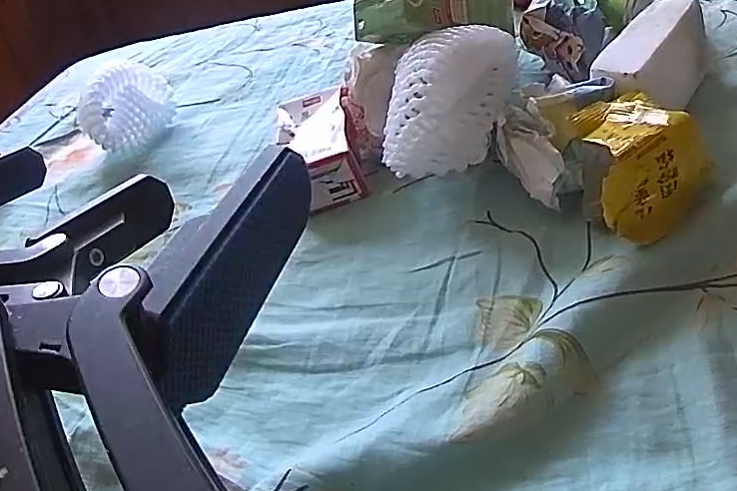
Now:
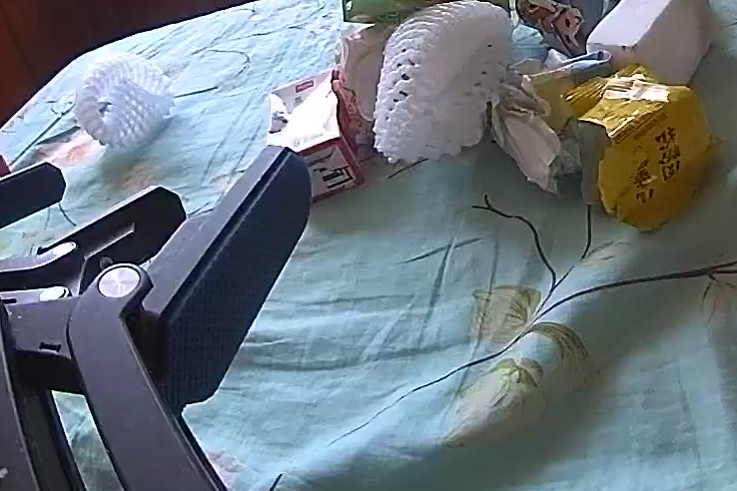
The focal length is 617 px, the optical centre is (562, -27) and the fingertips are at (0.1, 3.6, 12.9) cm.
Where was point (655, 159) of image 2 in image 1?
[654, 178]
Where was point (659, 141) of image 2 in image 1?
[659, 161]
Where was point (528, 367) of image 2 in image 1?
[532, 370]
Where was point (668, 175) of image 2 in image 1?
[666, 193]
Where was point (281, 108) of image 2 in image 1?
[288, 121]
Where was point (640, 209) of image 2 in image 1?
[639, 224]
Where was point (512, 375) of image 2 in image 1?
[517, 377]
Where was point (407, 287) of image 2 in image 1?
[411, 296]
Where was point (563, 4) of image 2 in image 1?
[566, 32]
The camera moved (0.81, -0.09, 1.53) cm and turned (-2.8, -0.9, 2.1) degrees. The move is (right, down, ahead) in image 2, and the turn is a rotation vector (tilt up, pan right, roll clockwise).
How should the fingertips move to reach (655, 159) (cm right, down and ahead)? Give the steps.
Same point in image 1: (654, 178)
Lens distortion: too large to triangulate
Depth ≈ 21.1 cm
Right of the camera ≈ 3.3 cm
Down from the camera ≈ 6.6 cm
Offset = (right, down, depth) - fingertips = (3.3, 6.6, 21.1) - (0.1, 3.6, 12.9) = (3.2, 3.0, 8.2) cm
Would closing now pinch that exact spot? no
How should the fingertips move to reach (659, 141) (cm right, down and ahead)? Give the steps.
Same point in image 1: (659, 161)
Lens distortion: too large to triangulate
Depth ≈ 21.2 cm
Right of the camera ≈ 3.5 cm
Down from the camera ≈ 6.0 cm
Offset = (right, down, depth) - fingertips = (3.5, 6.0, 21.2) - (0.1, 3.6, 12.9) = (3.4, 2.4, 8.3) cm
Would closing now pinch that exact spot? no
